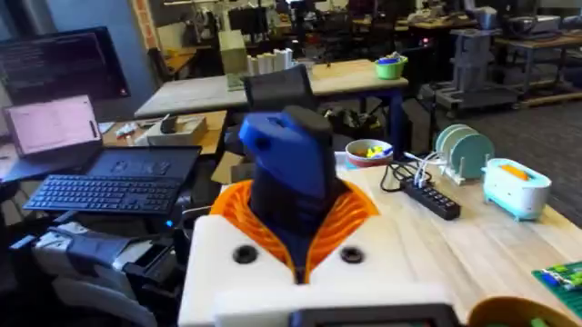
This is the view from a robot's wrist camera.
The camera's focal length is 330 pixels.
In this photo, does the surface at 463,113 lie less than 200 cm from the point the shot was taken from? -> no
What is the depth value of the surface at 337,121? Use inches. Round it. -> about 127 in
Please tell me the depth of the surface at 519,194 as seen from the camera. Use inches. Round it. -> about 28 in
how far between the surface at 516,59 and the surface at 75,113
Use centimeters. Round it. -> about 464 cm
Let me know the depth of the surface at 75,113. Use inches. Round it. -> about 62 in
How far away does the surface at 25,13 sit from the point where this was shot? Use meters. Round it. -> about 2.65 m
